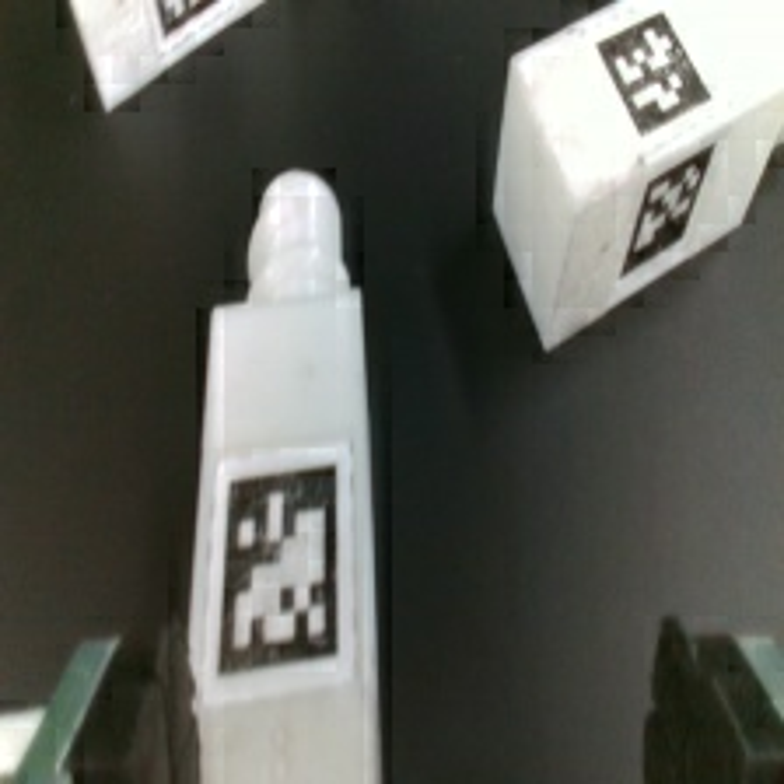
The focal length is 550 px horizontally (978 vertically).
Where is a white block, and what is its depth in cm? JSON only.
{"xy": [638, 134], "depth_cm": 12.7}
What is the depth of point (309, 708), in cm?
9.1
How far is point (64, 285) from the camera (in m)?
0.159
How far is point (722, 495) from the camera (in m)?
0.133
